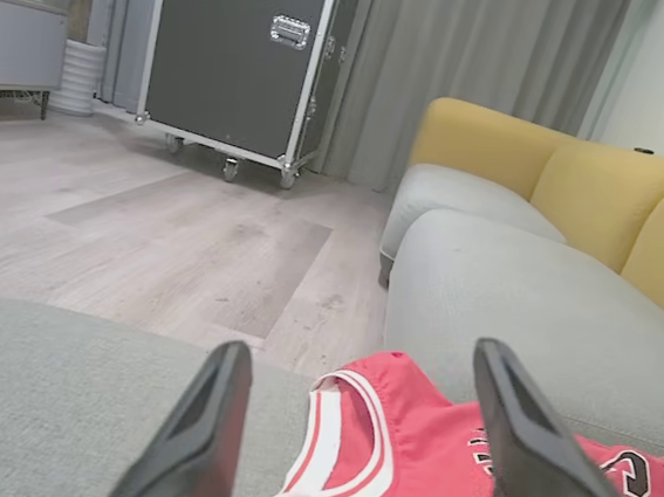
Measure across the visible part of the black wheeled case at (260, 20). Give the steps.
Actual size ≈ 71.4 cm
Edges: (157, 0), (327, 33)
Apparent size = √((327 − 157)² + (33 − 0)²) = 173 px
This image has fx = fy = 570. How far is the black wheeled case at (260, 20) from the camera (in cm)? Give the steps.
Depth = focal length × actual size / apparent size = 570 × 71.4 / 173 = 235.2 cm
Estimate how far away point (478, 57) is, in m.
3.317
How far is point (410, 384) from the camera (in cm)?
41.9
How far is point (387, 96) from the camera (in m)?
3.418
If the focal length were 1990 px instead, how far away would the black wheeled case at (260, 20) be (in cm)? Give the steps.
Depth = focal length × actual size / apparent size = 1990 × 71.4 / 173 = 821.3 cm
